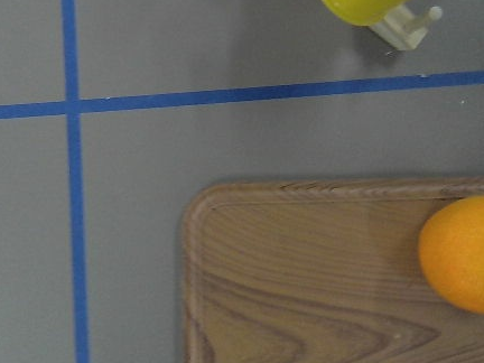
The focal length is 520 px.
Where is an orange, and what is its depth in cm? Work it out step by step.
Pixel: (475, 243)
Opposite edges: (474, 196), (474, 312)
Span in the image = 312 - 196 = 116 px
True span ≈ 7.6 cm
Distance = focal length · true span / span in the image = 520 · 7.6 / 116 = 34.1 cm
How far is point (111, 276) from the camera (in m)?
0.385
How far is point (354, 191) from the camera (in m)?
0.381
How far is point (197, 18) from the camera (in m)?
0.397
